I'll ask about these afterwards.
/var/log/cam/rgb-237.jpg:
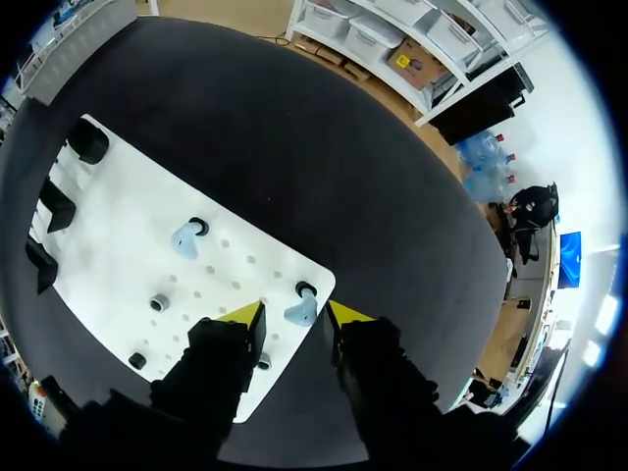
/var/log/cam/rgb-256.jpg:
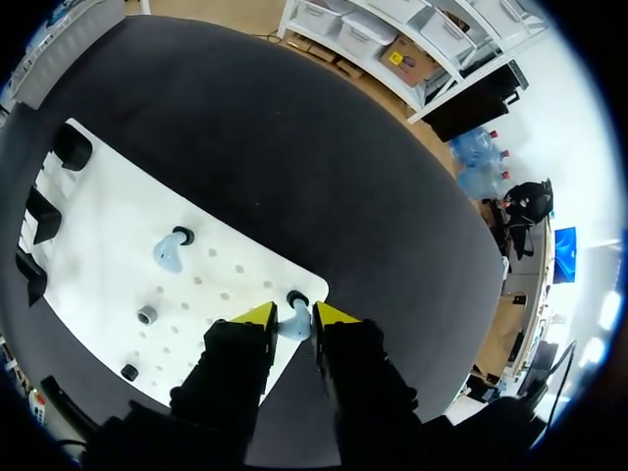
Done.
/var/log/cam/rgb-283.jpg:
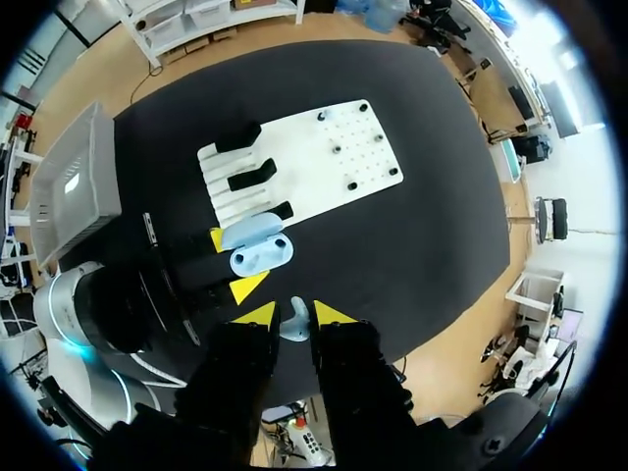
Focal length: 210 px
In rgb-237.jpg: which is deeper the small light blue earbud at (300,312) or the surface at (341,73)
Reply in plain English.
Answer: I think the surface at (341,73).
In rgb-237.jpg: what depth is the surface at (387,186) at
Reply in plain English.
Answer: It's 0.168 m away.
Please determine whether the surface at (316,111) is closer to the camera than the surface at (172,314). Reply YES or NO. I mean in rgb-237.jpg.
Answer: NO
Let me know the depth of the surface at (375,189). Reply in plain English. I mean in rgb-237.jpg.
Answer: Maybe 0.165 m.
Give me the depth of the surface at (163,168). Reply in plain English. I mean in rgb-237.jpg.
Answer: Roughly 0.120 m.
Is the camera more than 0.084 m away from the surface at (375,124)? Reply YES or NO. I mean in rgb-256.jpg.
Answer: YES
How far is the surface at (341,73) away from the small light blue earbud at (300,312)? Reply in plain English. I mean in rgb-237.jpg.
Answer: Best guess: 1.522 m.
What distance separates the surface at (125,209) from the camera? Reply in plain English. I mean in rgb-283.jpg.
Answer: About 0.264 m from the camera.
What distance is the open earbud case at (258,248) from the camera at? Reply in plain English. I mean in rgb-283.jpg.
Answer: 0.154 m from the camera.
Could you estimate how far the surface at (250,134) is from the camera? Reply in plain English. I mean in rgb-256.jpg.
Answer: About 0.136 m from the camera.
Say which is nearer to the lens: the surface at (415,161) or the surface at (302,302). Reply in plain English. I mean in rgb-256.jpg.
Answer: The surface at (302,302), I think.
